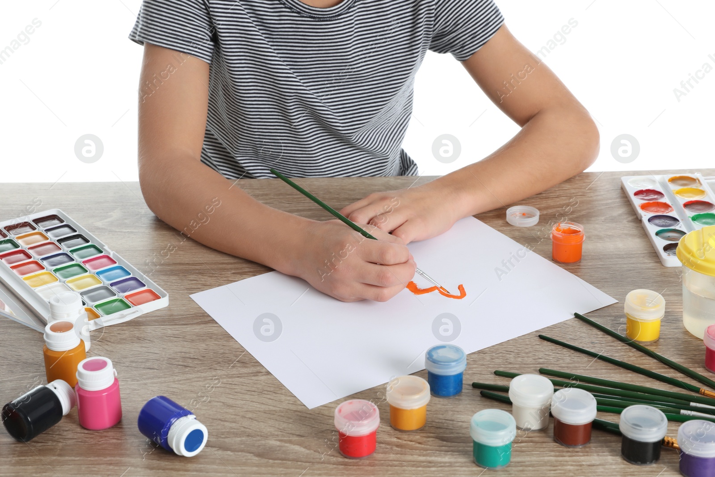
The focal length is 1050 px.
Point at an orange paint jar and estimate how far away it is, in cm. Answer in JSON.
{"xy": [62, 352], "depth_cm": 78.7}
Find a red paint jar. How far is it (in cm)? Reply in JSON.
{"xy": [357, 428], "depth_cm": 72.1}
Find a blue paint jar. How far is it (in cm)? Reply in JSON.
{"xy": [171, 426], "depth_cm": 72.6}
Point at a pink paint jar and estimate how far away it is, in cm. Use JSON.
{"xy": [97, 394], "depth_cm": 74.3}
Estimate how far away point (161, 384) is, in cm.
80.0
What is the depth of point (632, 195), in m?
1.092
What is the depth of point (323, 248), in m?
0.949
